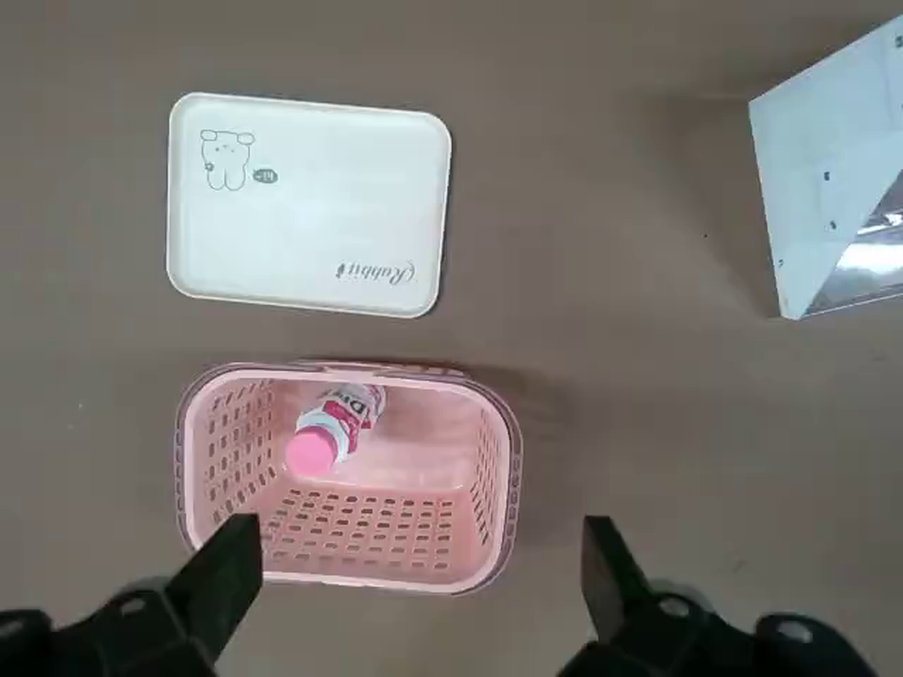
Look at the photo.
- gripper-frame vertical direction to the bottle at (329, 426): down
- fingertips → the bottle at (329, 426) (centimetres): 31.5
